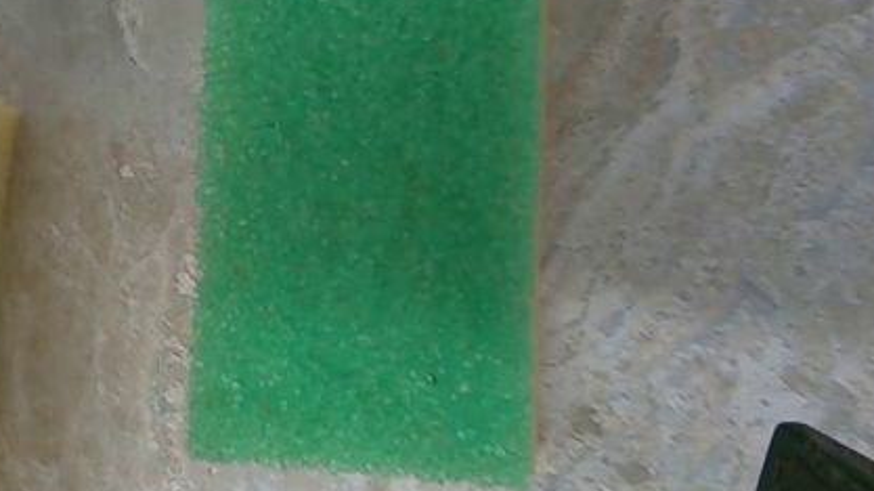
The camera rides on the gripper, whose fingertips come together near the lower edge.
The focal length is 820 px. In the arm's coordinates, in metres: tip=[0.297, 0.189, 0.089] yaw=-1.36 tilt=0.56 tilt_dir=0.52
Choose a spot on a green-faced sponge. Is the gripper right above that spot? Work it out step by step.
Green-faced sponge: at (369, 183)
Where the gripper would land: (424, 381)
Error right in the picture: about -0.009 m
Error up in the picture: about 0.038 m
Picture right, in the arm's axes = (cos(yaw), sin(yaw)) = (cos(-1.36), sin(-1.36)) = (0.209, -0.978)
Picture up, in the arm's axes = (-sin(yaw), cos(yaw)) = (0.978, 0.209)
Move = error right * picture right + error up * picture up = -0.009 * (0.209, -0.978) + 0.038 * (0.978, 0.209) = (0.035, 0.017) m
Target = tip + move = (0.297, 0.189) + (0.035, 0.017) = (0.332, 0.206) m
Length of the move = sqrt(0.035^2 + 0.017^2) = 0.039 m
Lined up (within 0.02 m)? 0.039 >= 0.02, so no
